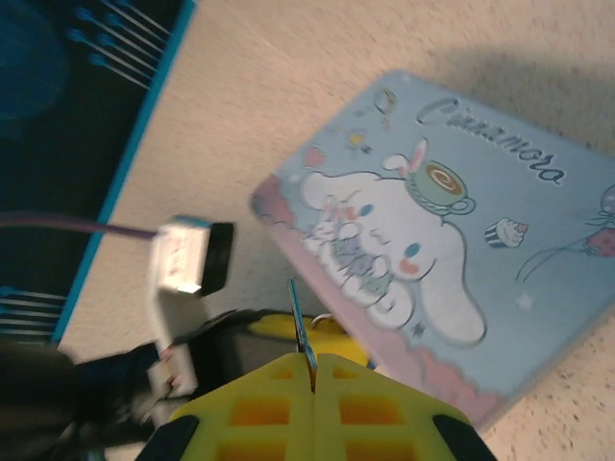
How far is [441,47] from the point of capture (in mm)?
305

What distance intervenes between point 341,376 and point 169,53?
0.758 m

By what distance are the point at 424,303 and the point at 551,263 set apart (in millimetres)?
49

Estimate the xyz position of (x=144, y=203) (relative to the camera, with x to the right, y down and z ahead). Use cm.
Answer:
(-25.4, -4.8, 58.0)

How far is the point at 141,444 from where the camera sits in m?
0.213

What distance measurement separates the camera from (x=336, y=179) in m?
0.210

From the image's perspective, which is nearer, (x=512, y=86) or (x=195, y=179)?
(x=512, y=86)

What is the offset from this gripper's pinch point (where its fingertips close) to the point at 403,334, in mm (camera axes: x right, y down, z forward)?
(37, 7, 61)

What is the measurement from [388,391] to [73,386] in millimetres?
199

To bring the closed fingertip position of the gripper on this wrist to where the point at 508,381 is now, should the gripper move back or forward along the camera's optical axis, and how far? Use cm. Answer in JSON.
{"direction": "forward", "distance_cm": 3.6}

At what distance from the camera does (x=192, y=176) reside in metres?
0.506

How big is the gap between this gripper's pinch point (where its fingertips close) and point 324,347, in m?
0.098

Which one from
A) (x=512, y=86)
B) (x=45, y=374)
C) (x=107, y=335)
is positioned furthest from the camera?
(x=107, y=335)

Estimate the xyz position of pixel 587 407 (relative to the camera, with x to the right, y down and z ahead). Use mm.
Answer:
(144, 90, 192)

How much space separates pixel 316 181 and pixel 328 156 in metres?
0.018

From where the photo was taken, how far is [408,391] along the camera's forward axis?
0.235 feet

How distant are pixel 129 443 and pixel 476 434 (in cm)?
21.7

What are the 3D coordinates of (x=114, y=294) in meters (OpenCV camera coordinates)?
(-0.293, 0.091, 0.564)

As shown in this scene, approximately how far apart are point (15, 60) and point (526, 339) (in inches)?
29.47

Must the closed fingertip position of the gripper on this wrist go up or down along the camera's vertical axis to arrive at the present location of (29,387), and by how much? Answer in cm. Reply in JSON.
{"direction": "down", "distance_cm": 3.8}

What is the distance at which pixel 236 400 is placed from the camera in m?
0.071

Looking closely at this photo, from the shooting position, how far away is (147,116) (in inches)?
26.58

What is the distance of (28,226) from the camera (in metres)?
0.641

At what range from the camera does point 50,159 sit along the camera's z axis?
63.7cm

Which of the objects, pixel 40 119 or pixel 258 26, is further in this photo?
pixel 40 119

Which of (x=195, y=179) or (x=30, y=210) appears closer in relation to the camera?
(x=195, y=179)

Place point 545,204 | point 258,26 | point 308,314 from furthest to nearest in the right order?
point 258,26
point 308,314
point 545,204
